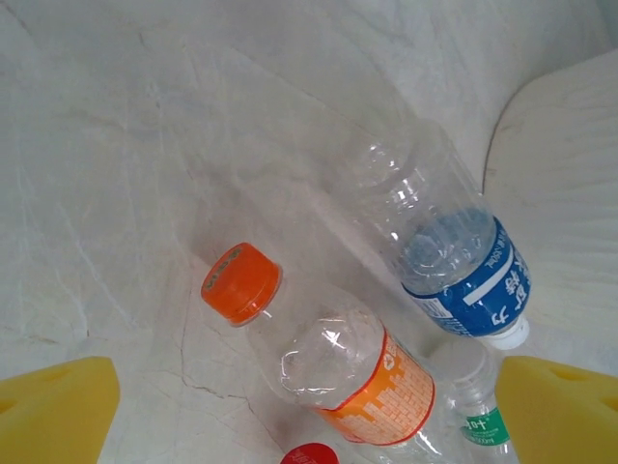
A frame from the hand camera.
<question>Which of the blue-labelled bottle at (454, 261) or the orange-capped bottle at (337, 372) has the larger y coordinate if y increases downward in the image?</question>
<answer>the orange-capped bottle</answer>
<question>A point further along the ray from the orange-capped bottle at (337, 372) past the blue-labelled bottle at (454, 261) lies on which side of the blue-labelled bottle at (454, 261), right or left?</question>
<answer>right</answer>
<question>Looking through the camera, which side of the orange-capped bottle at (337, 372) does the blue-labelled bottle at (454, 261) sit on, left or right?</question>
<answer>right</answer>
